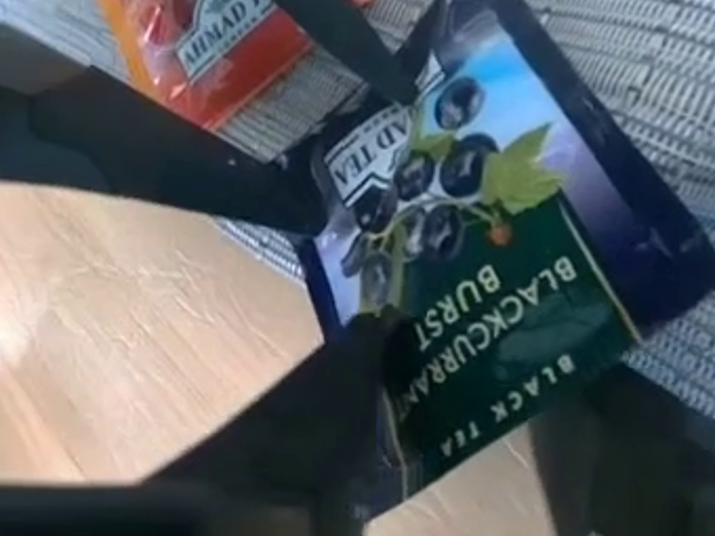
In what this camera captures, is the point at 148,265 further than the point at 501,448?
Yes

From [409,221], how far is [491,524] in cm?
5.2

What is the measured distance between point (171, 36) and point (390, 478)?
0.363 feet

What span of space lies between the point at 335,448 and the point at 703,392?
0.210 ft

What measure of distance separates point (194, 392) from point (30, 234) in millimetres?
73

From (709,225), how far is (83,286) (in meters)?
0.14

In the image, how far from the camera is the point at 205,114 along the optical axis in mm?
151

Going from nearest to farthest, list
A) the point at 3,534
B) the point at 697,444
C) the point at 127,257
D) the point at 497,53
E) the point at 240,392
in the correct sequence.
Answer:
the point at 3,534, the point at 697,444, the point at 497,53, the point at 240,392, the point at 127,257

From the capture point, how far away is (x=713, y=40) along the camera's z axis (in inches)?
3.89

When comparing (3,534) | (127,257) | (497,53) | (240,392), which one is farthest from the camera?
(127,257)

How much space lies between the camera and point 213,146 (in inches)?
4.88

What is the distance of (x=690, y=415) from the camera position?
69 mm

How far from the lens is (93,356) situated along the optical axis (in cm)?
17.2

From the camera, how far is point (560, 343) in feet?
0.29

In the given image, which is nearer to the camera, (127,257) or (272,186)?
(272,186)

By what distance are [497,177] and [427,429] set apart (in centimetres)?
3.9

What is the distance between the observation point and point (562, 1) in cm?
11.1

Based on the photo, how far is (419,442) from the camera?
9.8 cm

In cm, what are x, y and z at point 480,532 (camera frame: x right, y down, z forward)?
(2.1, 4.4, 11.7)

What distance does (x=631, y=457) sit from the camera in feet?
0.21

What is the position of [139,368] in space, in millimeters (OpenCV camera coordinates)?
(-50, 23, 163)

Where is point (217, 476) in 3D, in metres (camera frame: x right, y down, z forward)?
(-0.012, 0.017, 0.059)

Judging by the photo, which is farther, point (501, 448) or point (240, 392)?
point (240, 392)
